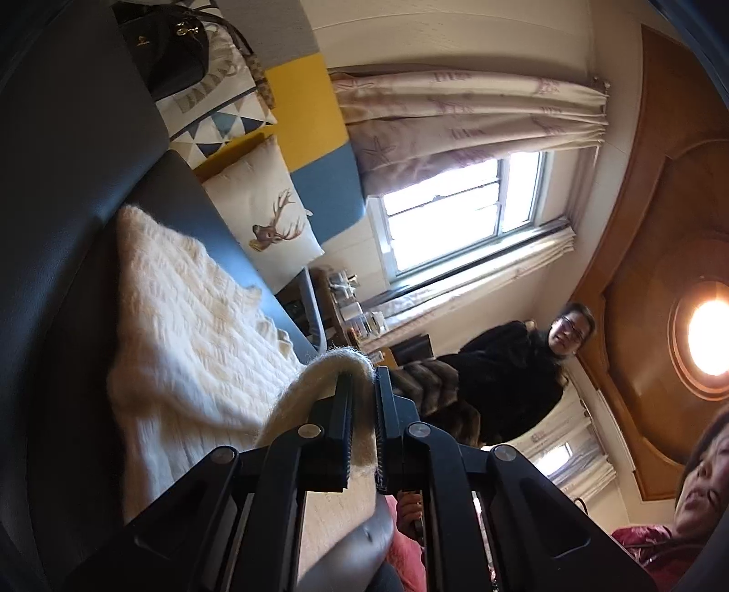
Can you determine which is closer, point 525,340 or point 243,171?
point 243,171

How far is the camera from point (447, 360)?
1.008 meters

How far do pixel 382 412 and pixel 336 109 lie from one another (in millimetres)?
1035

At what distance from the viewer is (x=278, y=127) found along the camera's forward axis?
0.737 meters

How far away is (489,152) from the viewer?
1.043 meters

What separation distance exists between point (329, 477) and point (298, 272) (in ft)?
3.420

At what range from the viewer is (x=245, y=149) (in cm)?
72.0

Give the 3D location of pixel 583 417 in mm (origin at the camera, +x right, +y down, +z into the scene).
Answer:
(2402, 1223, 2106)

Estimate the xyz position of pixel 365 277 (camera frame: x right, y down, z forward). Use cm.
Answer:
(3.3, -17.2, 186.1)

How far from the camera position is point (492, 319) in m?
2.859

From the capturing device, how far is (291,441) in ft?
0.241

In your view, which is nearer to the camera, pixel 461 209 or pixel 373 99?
pixel 373 99

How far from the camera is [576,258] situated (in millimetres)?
1952

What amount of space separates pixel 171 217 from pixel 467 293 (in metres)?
1.896

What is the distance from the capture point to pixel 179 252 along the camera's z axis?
185 millimetres

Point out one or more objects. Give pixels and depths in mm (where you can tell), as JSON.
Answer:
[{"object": "dark leather sofa seat", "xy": [69, 228]}, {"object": "window", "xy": [460, 214]}, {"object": "cream knitted sweater", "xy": [182, 346]}, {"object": "black handbag", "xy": [169, 46]}, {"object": "deer-print cushion", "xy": [269, 219], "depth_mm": 817}, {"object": "triangle-pattern cushion", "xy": [214, 114], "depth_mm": 518}]

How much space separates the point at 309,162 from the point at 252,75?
0.399 m
